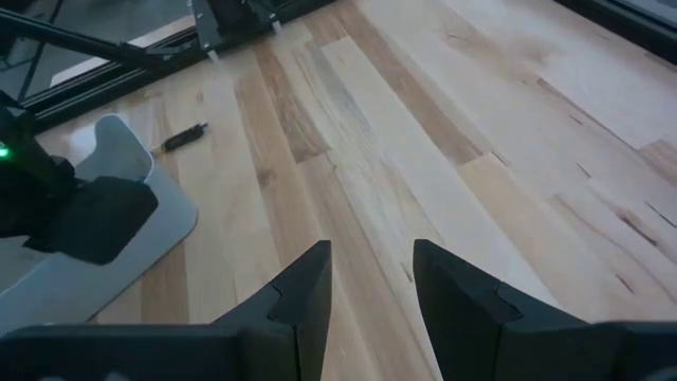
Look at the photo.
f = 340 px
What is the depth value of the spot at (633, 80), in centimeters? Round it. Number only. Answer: 32
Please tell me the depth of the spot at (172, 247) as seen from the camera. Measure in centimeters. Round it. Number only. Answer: 33
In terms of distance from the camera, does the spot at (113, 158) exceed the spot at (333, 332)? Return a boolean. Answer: true
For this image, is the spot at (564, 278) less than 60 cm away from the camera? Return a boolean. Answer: true
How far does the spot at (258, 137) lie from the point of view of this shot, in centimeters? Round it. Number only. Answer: 40
